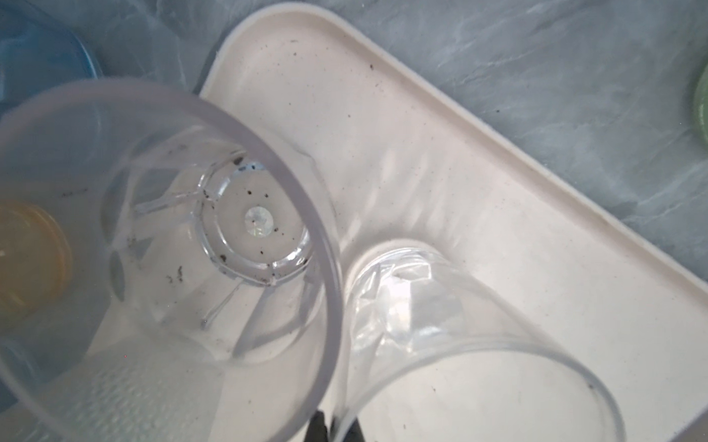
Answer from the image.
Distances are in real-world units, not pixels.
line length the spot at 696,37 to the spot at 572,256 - 87 millimetres
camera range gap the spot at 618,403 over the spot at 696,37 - 28 millimetres
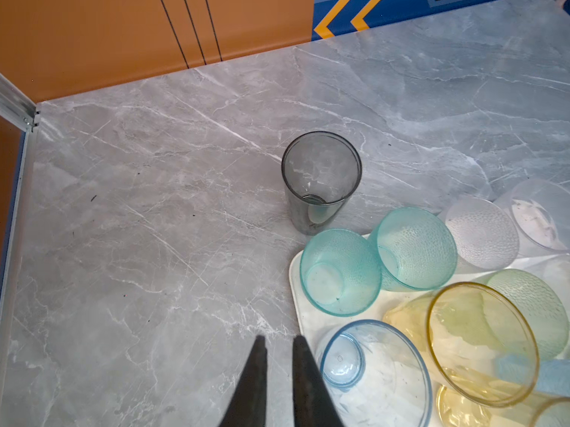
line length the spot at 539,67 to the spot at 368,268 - 572 millimetres
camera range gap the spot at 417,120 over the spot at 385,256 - 202 millimetres
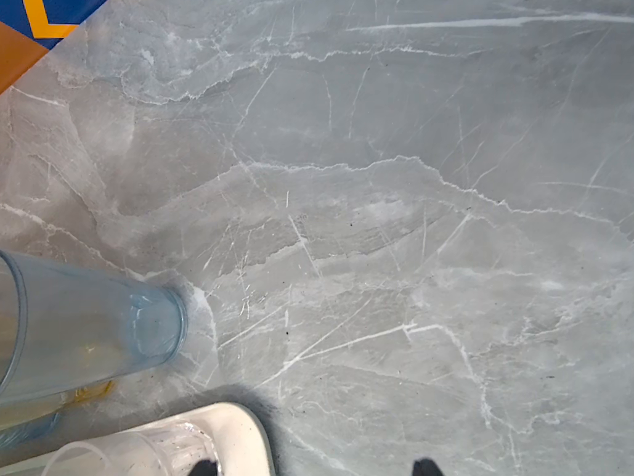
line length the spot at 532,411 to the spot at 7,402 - 283 millimetres
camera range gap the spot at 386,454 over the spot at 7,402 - 38 millimetres
